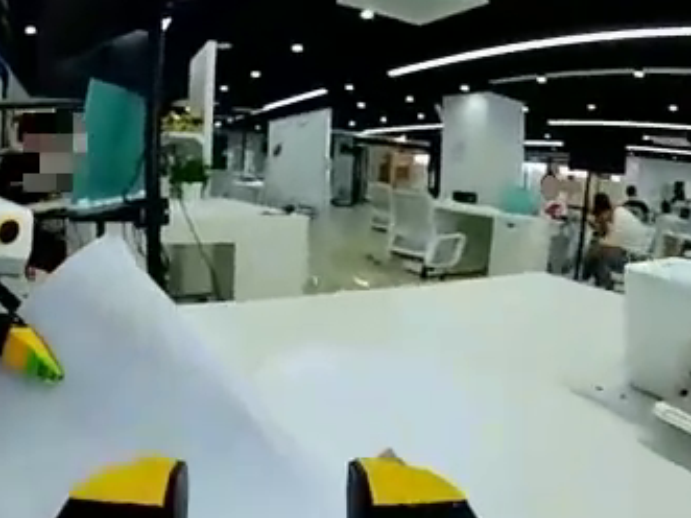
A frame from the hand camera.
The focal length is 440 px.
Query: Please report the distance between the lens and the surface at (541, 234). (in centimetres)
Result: ~353.6 cm
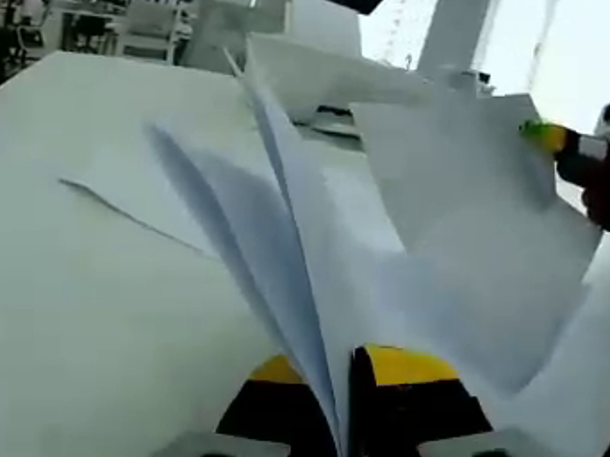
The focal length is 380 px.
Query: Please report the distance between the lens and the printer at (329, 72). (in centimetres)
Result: ~59.3 cm
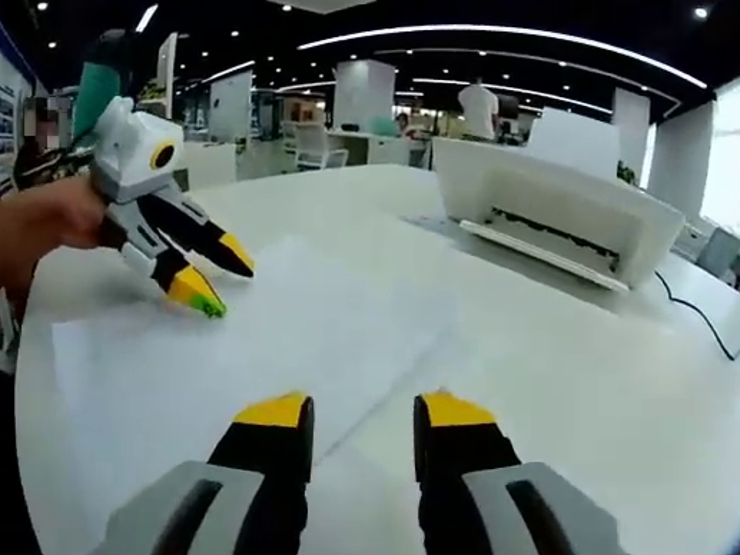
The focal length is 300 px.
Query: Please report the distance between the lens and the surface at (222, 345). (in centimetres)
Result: ~20.2 cm
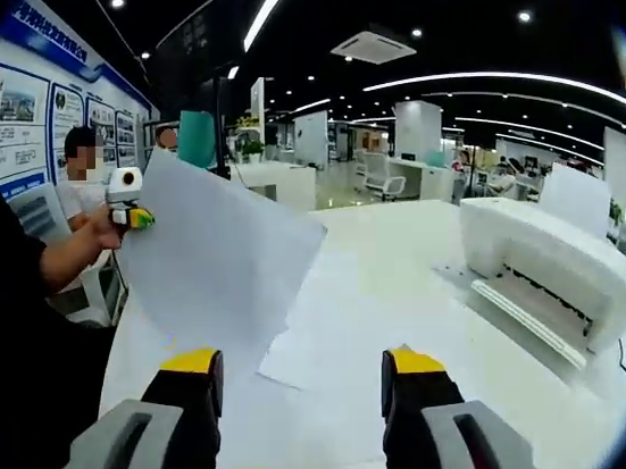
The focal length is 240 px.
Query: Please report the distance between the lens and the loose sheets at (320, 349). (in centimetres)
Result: ~25.8 cm
